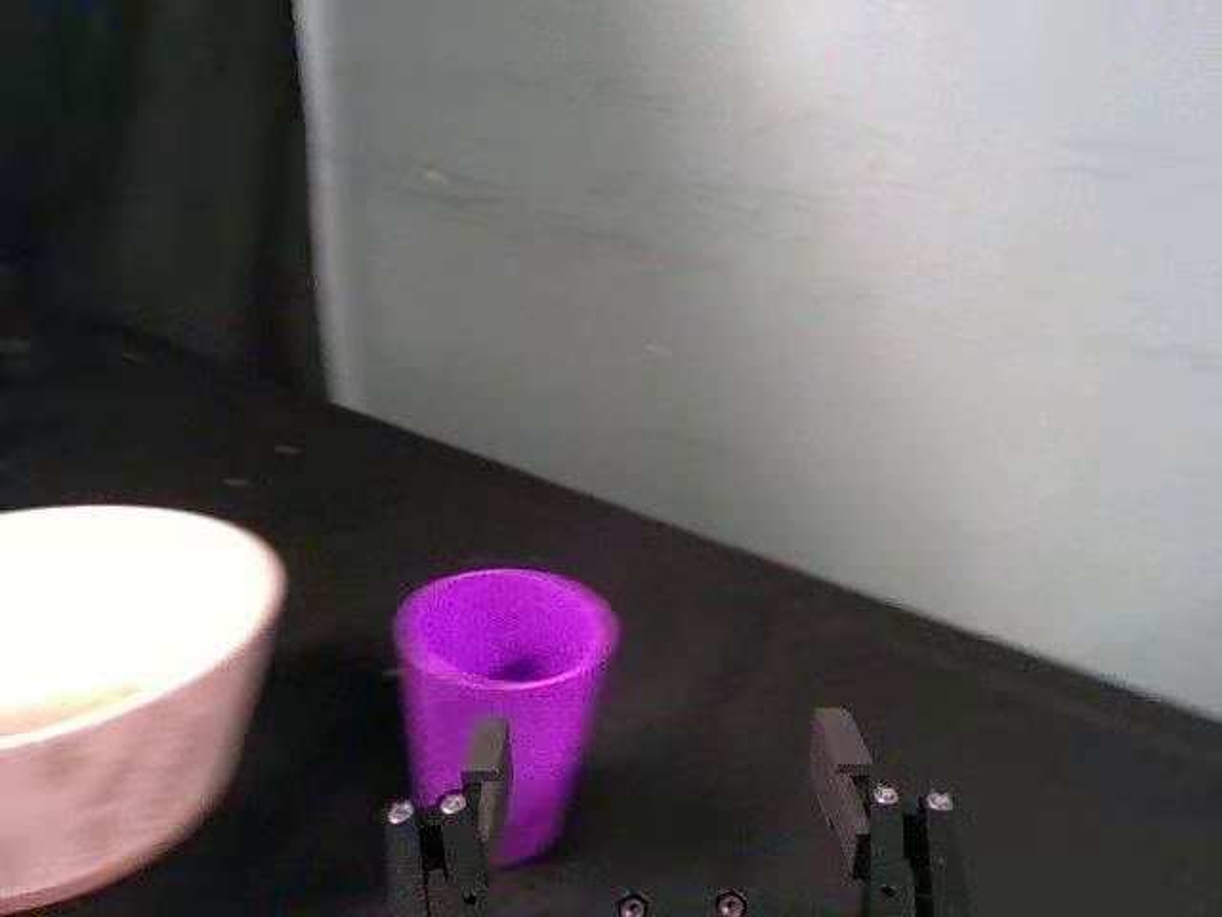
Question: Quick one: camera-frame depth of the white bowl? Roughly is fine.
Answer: 0.29 metres

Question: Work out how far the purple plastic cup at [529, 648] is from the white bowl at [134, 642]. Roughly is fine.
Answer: 0.15 metres

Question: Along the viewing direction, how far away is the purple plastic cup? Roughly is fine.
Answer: 0.27 metres

